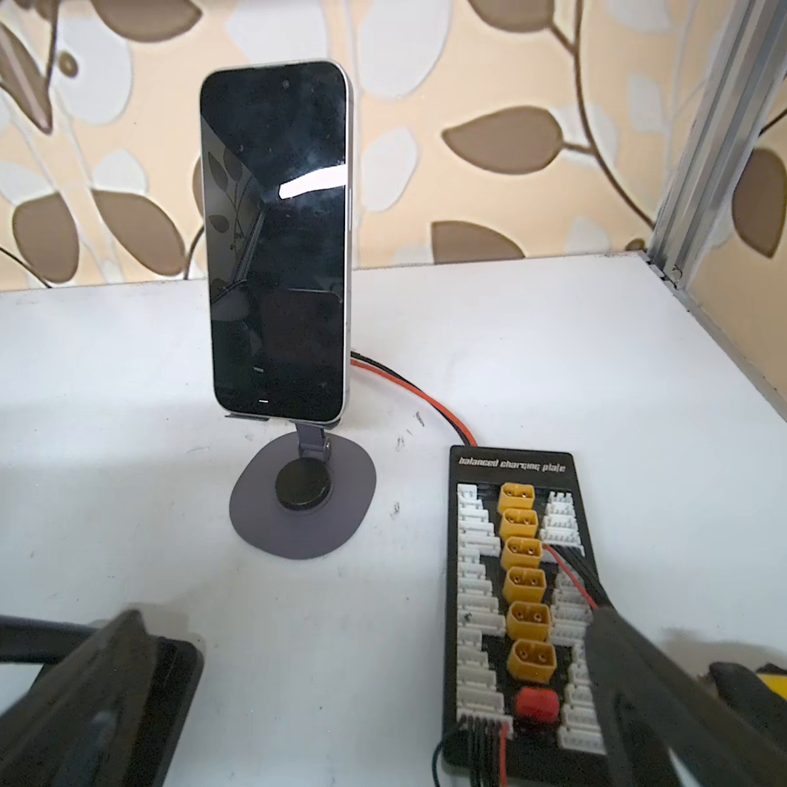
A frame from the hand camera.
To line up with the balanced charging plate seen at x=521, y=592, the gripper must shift right.
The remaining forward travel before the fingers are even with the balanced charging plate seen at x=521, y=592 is 2.7in.
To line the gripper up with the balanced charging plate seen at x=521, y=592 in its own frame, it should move 2.7in right and 2.9in down.
